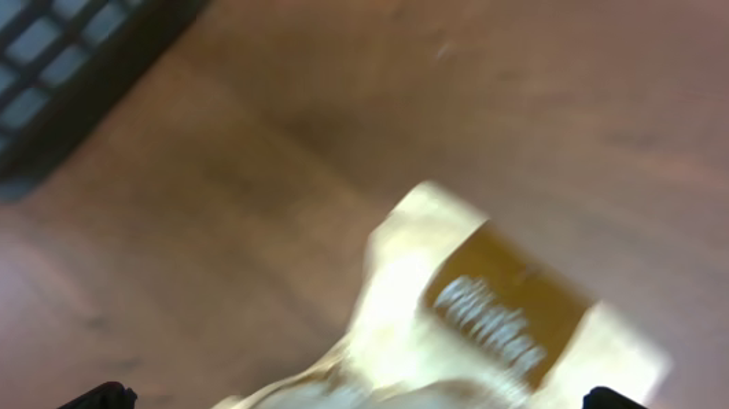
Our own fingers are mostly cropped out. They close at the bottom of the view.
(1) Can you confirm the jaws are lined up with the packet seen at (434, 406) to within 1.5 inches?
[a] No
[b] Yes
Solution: [a]
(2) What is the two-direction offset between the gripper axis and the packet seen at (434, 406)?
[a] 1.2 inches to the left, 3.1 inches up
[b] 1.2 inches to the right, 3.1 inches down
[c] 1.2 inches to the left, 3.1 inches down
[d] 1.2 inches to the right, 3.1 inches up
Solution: [b]
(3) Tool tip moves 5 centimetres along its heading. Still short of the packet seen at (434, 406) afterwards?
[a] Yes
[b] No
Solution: [a]
